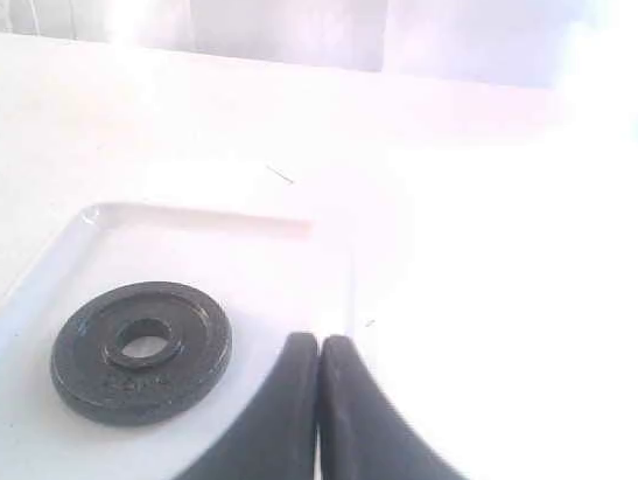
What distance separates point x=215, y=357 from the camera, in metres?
0.320 m
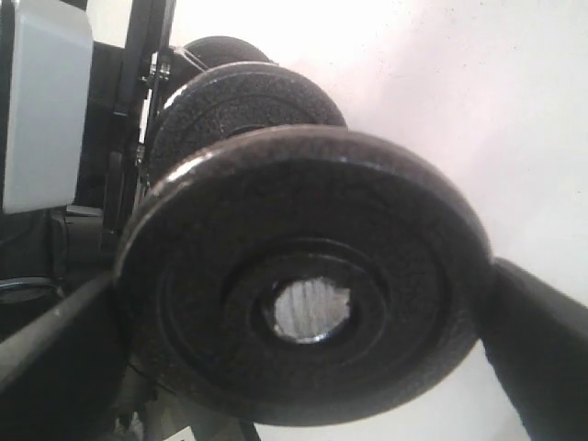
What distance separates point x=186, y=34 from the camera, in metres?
0.570 m
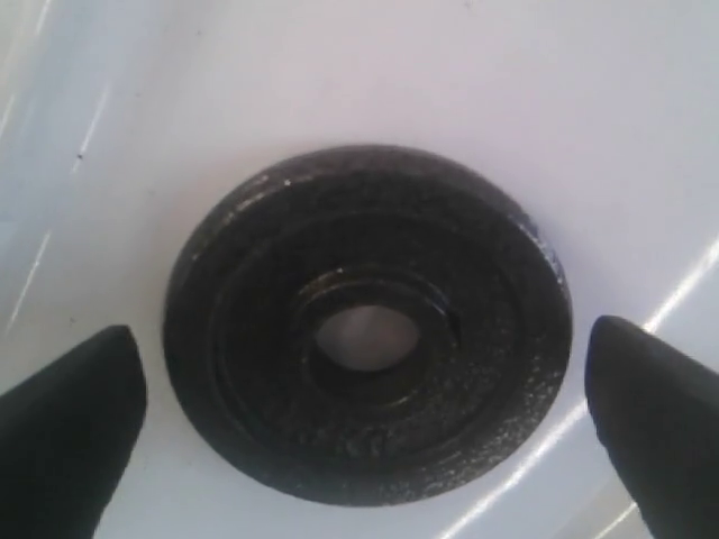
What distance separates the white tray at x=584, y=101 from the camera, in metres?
0.127 m
